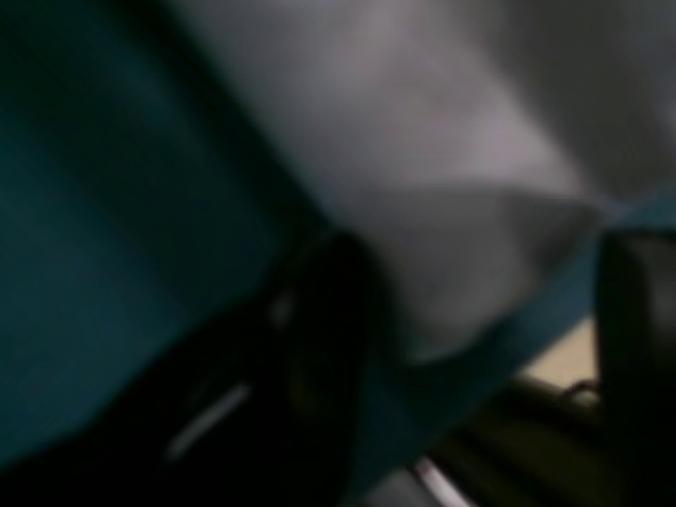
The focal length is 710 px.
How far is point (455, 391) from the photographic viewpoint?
0.140 m

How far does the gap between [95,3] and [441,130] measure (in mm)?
55

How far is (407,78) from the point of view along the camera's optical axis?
11.2 cm

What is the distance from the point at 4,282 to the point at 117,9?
0.147 feet

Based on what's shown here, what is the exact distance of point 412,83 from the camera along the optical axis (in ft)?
0.369

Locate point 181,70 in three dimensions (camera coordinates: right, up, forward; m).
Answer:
(-0.023, 0.028, 0.124)

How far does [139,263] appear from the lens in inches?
4.84

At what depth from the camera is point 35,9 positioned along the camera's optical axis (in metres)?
0.122

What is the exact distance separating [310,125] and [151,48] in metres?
0.030

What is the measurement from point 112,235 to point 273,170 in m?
0.027

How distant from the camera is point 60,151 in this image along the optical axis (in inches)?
4.81

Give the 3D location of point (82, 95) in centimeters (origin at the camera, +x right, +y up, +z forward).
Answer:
(-3.7, 2.3, 12.2)

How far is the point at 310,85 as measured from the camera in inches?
4.36

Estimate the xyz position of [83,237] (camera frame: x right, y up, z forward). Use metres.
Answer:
(-0.038, 0.002, 0.123)

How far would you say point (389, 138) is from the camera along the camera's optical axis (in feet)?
0.365

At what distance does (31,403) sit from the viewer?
121mm

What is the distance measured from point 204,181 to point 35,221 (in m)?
0.025

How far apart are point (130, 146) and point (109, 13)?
2.0 centimetres
